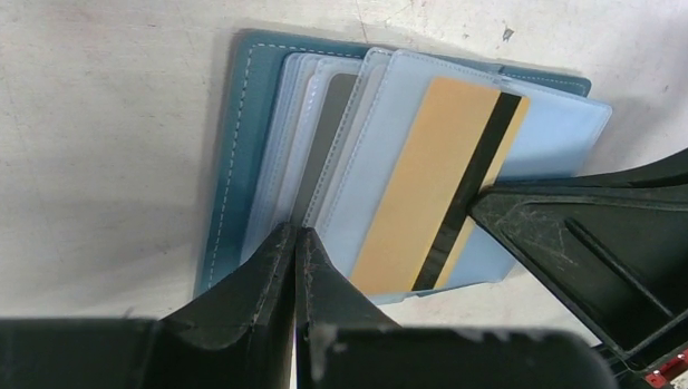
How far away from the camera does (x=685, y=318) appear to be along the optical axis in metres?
0.180

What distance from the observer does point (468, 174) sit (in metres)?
0.184

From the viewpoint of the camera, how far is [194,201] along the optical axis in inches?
5.52

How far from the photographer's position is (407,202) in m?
0.174

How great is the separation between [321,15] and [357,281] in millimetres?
97

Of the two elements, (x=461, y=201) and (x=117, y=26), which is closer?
(x=117, y=26)

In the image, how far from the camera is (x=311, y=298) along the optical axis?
8.8 cm

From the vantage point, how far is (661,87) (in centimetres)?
25.1

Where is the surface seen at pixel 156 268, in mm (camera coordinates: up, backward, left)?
(-23, -145, 57)

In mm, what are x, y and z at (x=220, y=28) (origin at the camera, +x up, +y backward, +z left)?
(42, -120, 32)

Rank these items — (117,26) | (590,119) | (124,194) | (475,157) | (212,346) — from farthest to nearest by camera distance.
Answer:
(590,119)
(475,157)
(124,194)
(117,26)
(212,346)

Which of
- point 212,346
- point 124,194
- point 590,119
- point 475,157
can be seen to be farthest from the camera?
point 590,119

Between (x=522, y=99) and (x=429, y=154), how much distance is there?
42 millimetres

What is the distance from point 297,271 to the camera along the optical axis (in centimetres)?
10.6

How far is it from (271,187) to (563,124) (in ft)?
0.405

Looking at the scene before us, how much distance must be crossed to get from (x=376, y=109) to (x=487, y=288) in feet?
0.489

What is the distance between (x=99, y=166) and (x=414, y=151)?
0.096 meters

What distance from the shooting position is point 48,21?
3.91 inches

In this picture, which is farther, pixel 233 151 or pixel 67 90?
pixel 233 151

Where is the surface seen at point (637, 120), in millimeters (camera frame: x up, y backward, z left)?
(38, -254, -150)

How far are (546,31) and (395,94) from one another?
7.9 centimetres

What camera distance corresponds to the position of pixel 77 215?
12.3 centimetres
